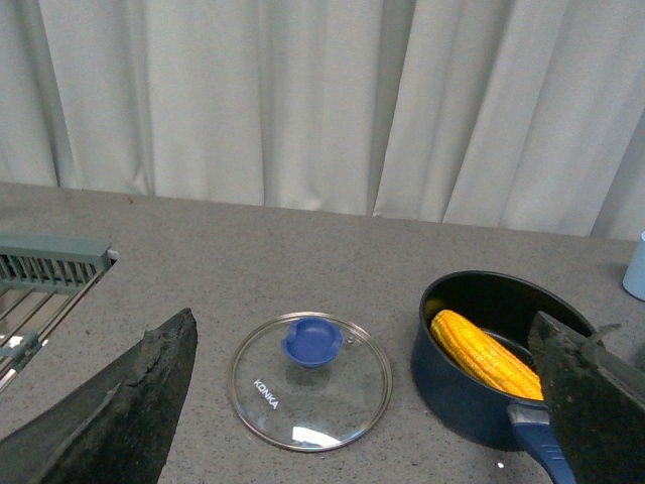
how far to the lid knob from gripper tips in each direction
Answer:
To get to the lid knob: 1.9 centimetres left, 21.8 centimetres down and 22.5 centimetres forward.
Which direction and how far sideways to align the fingertips with the corn?
Answer:
13.7 centimetres right or so.
How far are the gripper fingertips from the pot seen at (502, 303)?
Answer:
41.1 centimetres.
